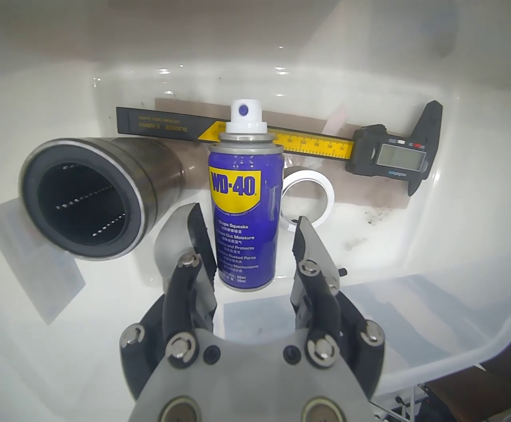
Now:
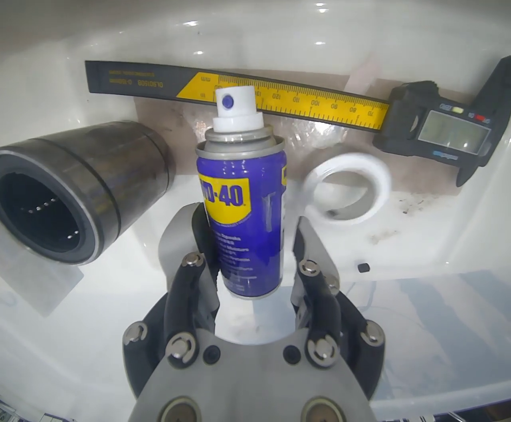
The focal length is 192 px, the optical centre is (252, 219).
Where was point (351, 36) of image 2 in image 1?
[327, 93]
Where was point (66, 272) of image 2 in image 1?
[72, 277]
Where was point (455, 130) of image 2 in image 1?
[401, 155]
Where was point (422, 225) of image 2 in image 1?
[383, 233]
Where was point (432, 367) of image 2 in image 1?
[412, 346]
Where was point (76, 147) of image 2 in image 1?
[128, 150]
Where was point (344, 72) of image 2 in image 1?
[323, 118]
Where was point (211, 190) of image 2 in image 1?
moved
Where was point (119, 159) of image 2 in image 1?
[156, 165]
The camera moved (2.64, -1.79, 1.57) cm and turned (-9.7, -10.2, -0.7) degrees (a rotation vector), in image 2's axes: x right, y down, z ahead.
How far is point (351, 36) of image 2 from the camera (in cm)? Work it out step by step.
Match in image 1: (327, 93)
Lens distortion: too large to triangulate
Estimated depth ≈ 8.6 cm
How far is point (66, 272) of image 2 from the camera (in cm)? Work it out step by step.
Match in image 1: (72, 277)
Lens distortion: too large to triangulate
Estimated depth ≈ 10.4 cm
